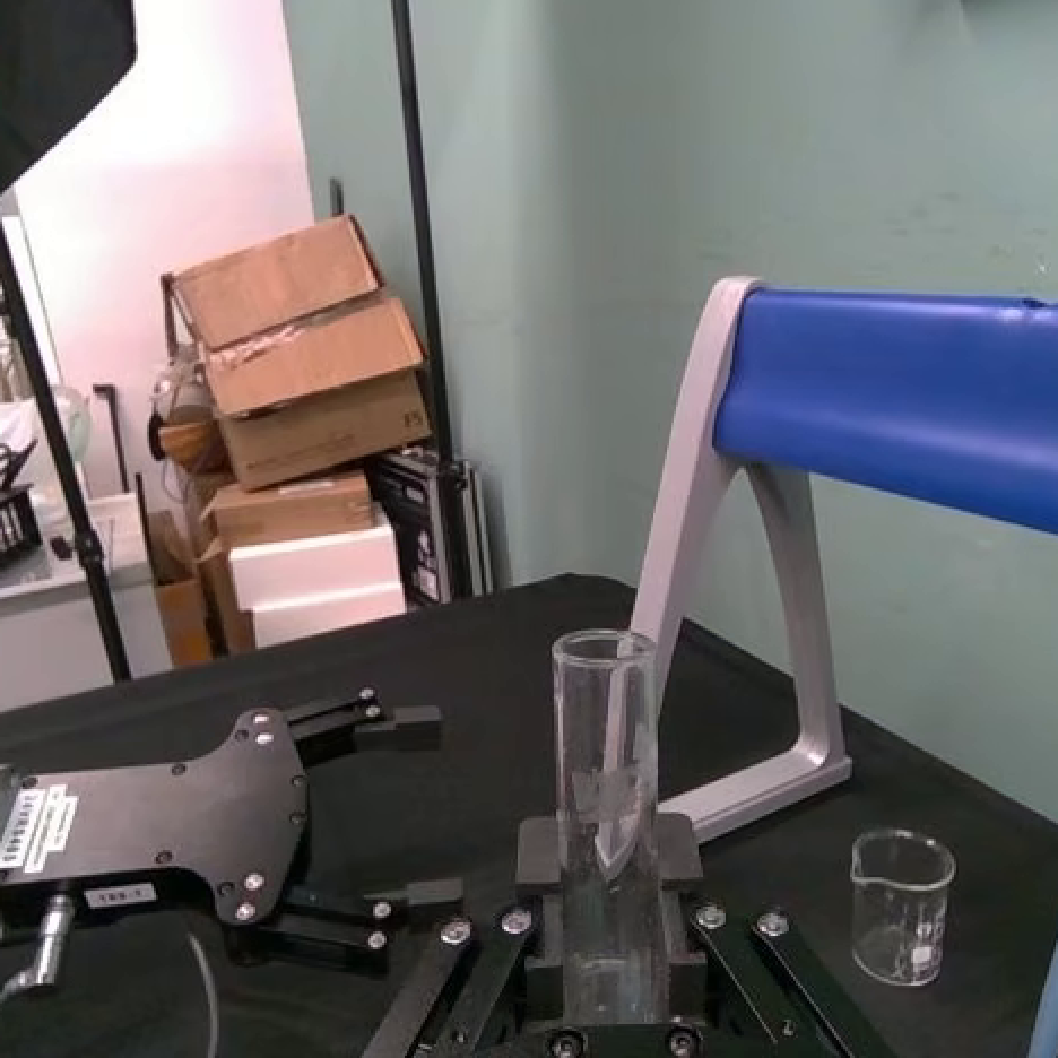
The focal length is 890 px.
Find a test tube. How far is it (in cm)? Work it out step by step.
Position in the image: (606, 765)
Endpoints: (559, 830), (656, 827)
Apparent size = sqrt((656 - 559)^2 + (830 - 827)^2) = 97 px
Real size: about 1.7 cm
Distance = focal length * real size / apparent size = 890 * 1.7 / 97 = 15.6 cm
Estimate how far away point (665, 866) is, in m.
0.15
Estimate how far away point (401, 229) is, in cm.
192.4
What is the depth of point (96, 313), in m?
2.37
